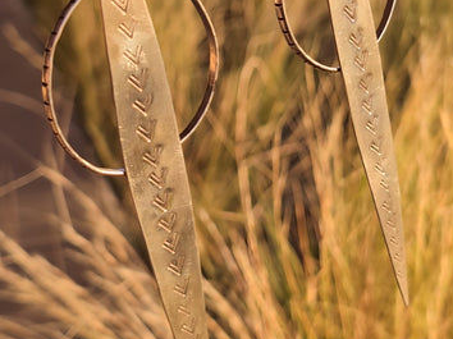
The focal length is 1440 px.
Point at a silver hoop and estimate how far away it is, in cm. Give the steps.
Pixel: (55, 42)
Endpoints: (47, 111), (209, 19)
Size in pixels = sqrt((209 - 47)^2 + (111 - 19)^2) = 186 px
Actual size: about 3.0 cm
Depth = focal length * actual size / size in pixels = 1440 * 3.0 / 186 = 23.2 cm
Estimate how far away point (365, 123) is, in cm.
24.9
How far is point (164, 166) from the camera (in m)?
0.225
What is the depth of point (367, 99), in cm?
24.9
